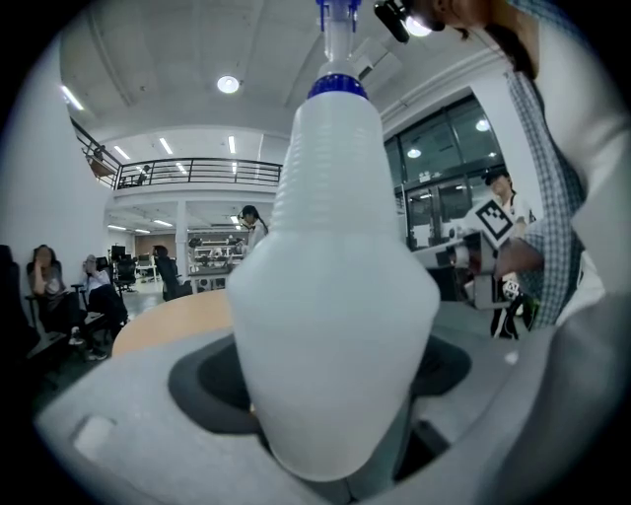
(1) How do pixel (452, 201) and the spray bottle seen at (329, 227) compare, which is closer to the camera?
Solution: spray bottle seen at (329, 227)
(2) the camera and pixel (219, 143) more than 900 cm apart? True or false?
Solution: false
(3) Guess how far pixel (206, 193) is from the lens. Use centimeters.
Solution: 265.5
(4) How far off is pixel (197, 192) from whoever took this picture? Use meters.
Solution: 2.562
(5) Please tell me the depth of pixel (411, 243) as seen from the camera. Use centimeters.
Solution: 292.9
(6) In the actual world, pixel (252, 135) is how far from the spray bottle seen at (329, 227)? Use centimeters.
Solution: 537.7
